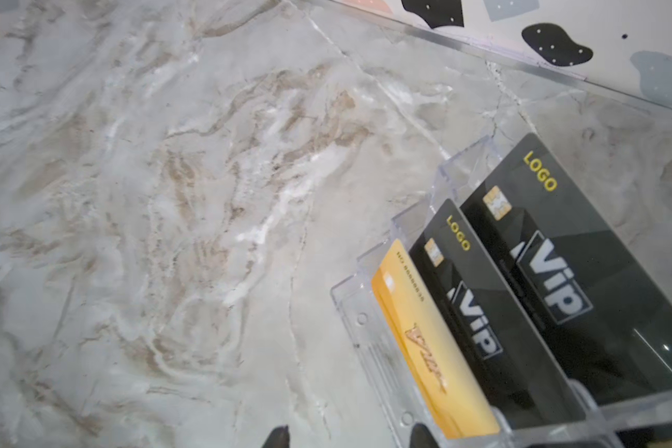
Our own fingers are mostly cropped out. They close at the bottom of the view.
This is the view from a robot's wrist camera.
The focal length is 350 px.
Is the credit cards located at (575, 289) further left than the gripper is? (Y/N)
N.
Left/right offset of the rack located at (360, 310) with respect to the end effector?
Right: 0.008 m.
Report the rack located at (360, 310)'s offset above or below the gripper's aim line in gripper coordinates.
Down: 0.052 m.
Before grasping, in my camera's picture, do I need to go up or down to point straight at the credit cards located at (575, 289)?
Up.
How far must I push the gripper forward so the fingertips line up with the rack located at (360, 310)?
Roughly 0.128 m.
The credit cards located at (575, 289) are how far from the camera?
Roughly 0.125 m.
